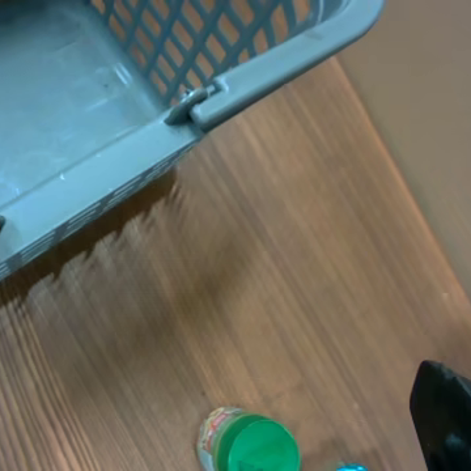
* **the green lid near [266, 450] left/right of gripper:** right
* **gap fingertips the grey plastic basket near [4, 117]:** 0.383 meters
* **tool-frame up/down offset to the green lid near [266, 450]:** down by 0.240 meters
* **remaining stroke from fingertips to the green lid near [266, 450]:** 0.164 meters
